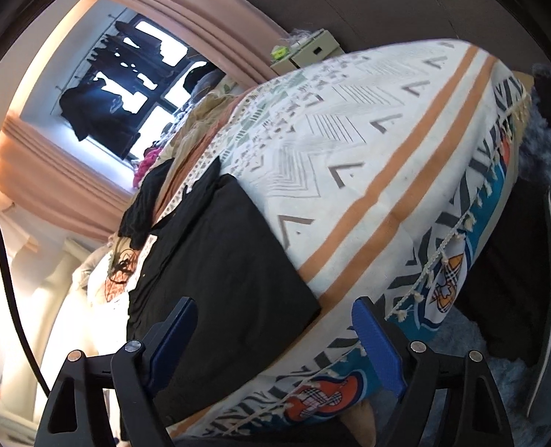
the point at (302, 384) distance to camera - 237 millimetres
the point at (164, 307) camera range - 373 millimetres
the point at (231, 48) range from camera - 1309 millimetres
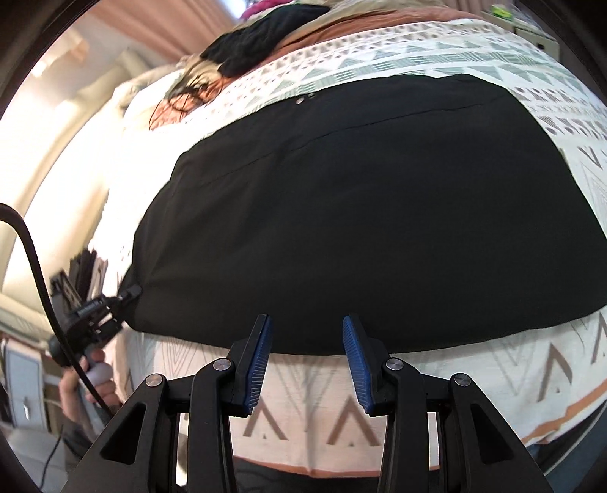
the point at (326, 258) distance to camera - 191 millimetres
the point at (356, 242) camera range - 186 millimetres
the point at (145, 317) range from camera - 264 millimetres
